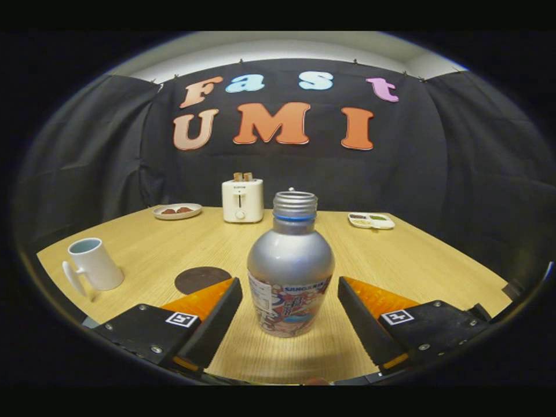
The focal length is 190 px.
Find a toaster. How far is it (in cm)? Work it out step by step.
Position in the image: (241, 200)
Edge pixels: (222, 198), (263, 197)
Size in pixels = √((263 - 222)² + (198 - 197)²) = 41 px
Actual size ≈ 14.4 cm
Depth = focal length · actual size / size in pixels = 190 · 14.4 / 41 = 66.7 cm
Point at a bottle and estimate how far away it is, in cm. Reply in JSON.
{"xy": [290, 272], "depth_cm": 12.6}
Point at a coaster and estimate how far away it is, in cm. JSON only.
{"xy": [201, 278], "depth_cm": 28.1}
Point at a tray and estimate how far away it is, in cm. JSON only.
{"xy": [371, 221], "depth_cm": 60.3}
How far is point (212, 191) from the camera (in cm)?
94.0
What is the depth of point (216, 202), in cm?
95.4
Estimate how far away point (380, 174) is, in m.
0.818
